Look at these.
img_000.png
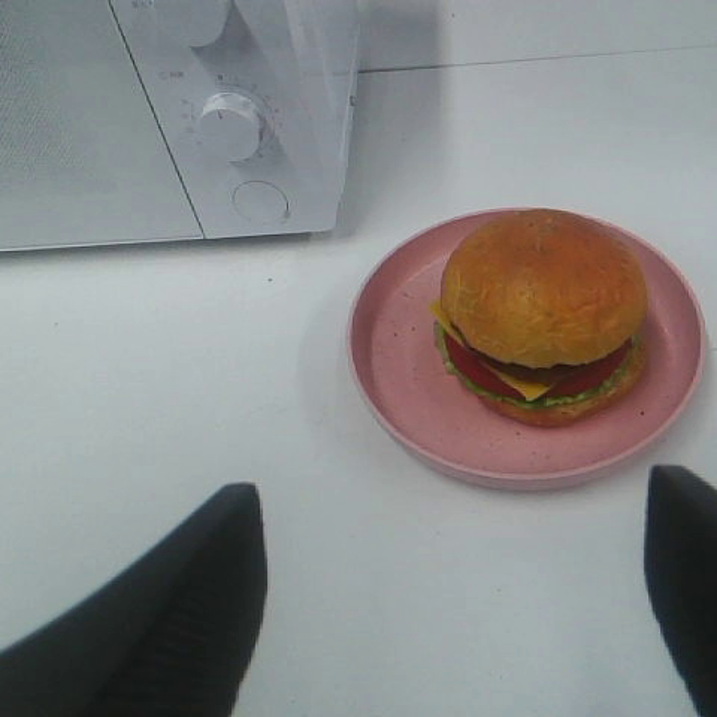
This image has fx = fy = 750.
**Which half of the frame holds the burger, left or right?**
right

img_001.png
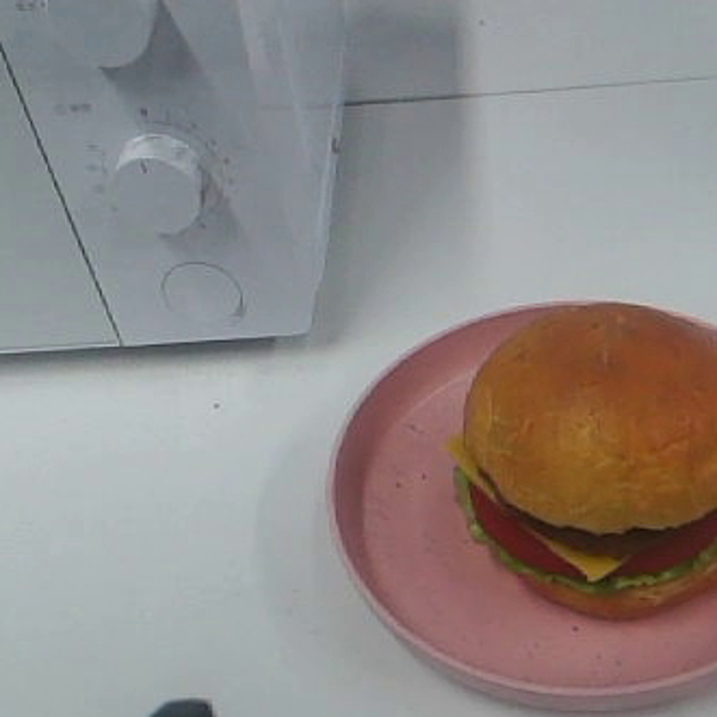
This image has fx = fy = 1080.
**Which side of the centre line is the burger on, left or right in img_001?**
right

